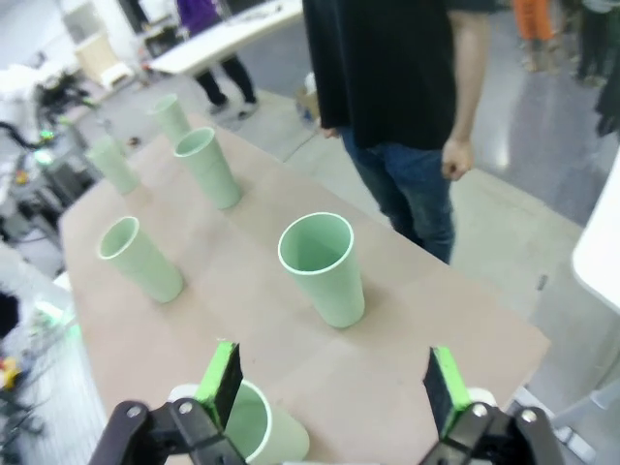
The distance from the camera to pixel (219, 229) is 0.700 meters.
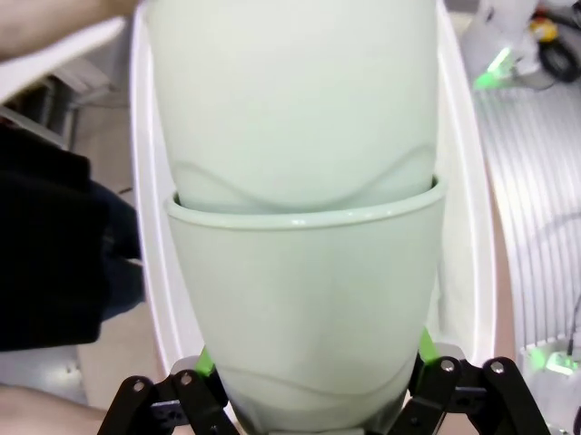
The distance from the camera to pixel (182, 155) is 0.068 meters.
